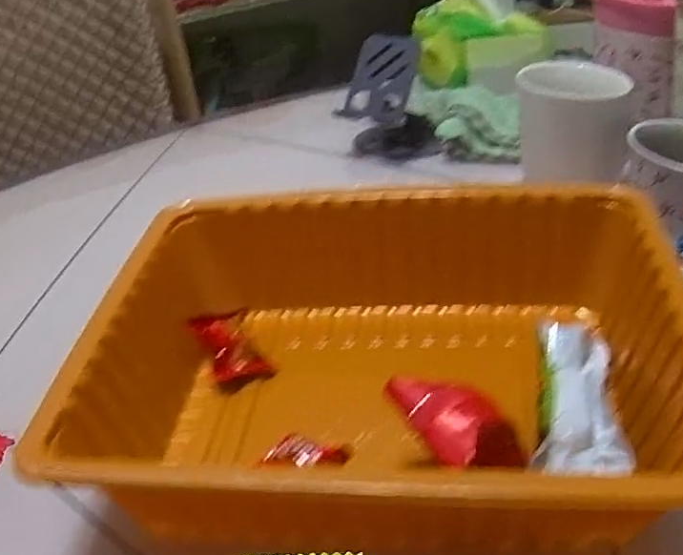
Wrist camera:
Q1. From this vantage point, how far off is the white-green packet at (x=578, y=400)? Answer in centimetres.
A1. Estimated at 29.5 cm.

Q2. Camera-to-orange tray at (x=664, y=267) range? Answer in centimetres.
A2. Estimated at 30.8 cm.

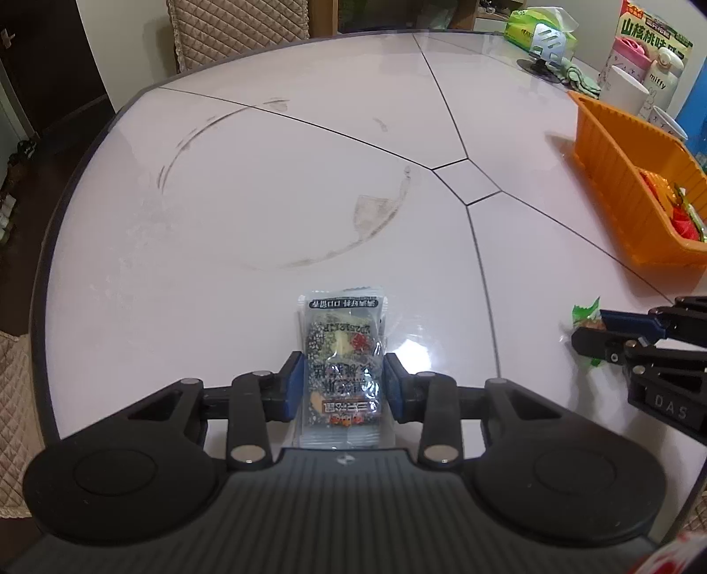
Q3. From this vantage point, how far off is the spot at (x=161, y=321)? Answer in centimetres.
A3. Estimated at 18.5 cm.

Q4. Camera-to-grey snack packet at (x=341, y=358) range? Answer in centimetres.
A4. Estimated at 14.7 cm.

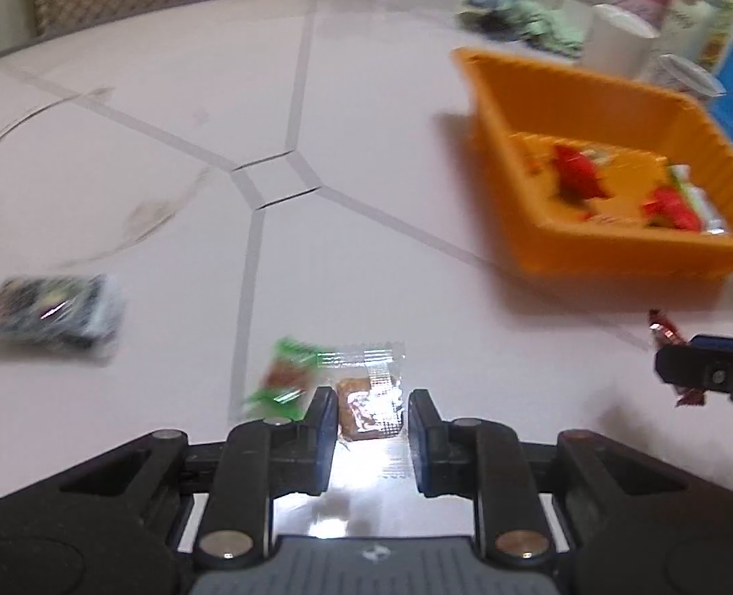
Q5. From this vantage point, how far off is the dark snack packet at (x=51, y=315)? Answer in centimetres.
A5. Estimated at 23.1 cm.

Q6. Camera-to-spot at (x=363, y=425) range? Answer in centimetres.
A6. Estimated at 14.2 cm.

